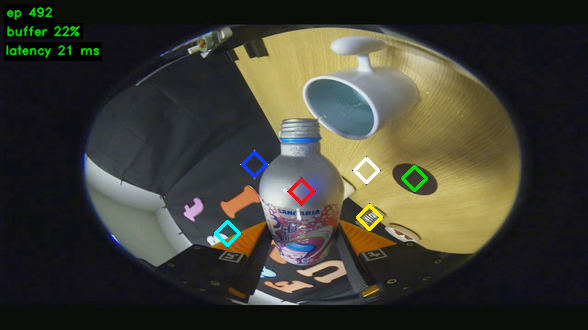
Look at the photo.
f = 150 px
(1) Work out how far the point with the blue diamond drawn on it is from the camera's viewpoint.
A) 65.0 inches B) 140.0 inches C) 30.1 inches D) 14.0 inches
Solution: C
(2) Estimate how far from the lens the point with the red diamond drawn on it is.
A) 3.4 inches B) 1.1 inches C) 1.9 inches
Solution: A
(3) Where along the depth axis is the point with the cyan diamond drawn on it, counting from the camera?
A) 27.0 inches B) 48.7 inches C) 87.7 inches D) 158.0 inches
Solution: A
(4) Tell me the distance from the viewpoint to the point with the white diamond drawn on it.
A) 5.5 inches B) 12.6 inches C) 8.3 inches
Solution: B
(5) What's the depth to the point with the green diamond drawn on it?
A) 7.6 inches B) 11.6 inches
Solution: A
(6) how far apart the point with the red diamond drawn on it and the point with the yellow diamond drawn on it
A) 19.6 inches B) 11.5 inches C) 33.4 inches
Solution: A
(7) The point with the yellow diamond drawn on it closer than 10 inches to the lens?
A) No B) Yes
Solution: A
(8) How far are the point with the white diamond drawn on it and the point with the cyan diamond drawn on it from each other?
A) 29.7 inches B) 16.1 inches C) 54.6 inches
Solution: A
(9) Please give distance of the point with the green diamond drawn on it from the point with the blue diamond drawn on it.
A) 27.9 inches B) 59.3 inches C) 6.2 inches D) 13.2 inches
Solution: A
